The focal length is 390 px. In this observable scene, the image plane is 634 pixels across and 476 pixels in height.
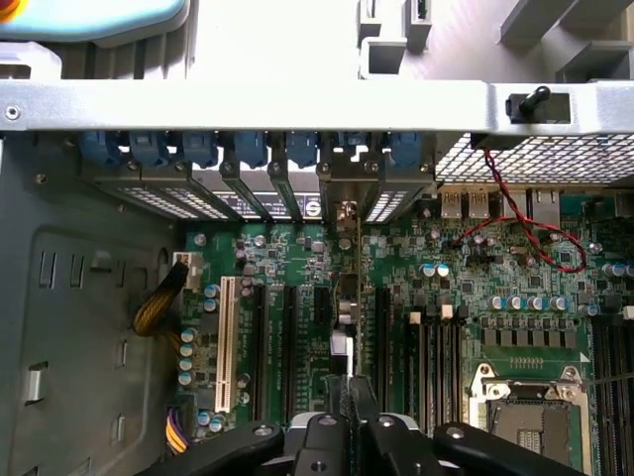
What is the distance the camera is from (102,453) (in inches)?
7.42

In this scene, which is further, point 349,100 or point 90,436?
point 90,436

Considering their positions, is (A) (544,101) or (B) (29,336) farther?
(B) (29,336)

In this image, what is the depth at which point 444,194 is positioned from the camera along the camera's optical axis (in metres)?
0.26

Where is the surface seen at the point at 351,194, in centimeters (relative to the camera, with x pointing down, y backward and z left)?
(-2.2, -18.4, -1.6)

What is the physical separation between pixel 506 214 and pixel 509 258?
4.0cm

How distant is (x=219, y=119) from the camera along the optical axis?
4.83 inches

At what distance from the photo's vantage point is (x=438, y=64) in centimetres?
29.7

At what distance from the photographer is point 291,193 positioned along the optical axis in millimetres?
189

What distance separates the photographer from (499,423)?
250mm

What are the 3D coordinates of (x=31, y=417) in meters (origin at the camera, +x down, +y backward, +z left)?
(0.065, -0.142, 0.105)

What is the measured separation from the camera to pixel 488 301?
10.17 inches

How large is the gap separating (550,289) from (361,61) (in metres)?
0.20

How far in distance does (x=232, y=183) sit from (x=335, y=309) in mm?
119

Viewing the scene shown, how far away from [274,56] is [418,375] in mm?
257

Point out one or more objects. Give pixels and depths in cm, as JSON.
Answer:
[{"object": "empty CPU socket", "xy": [524, 416], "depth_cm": 25.0}]

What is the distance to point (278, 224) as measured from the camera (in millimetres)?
271

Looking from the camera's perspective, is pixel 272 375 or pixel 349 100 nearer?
pixel 349 100
